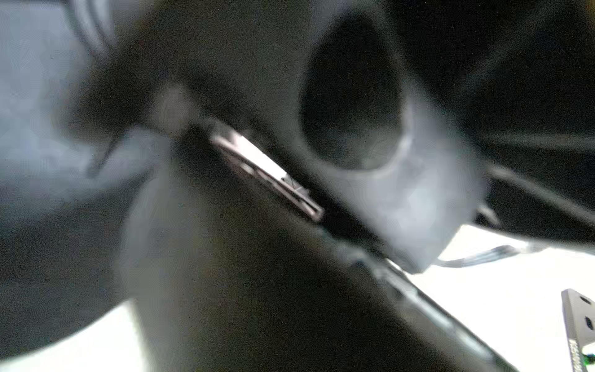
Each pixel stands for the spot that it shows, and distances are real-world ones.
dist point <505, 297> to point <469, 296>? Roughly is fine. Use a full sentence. Measured in 3D, the distance from point <505, 297> to point <469, 296> is 0.05 m.
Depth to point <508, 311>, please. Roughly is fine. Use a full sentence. The camera sees point <508, 311> at a depth of 0.24 m.
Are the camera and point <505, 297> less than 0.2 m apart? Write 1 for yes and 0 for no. 0
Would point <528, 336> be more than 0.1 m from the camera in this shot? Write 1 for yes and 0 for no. 1
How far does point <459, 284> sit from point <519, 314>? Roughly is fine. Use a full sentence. The 3D distance between point <519, 314> and point <459, 284> comes to 0.07 m.
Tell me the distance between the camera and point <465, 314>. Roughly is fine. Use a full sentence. The distance from the camera to point <465, 314> is 0.22 m.
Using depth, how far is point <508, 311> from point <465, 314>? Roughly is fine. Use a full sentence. The real-world distance between point <508, 311> and point <465, 314> is approximately 0.06 m.
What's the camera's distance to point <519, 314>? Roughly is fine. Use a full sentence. The range from the camera to point <519, 314> is 0.23 m.
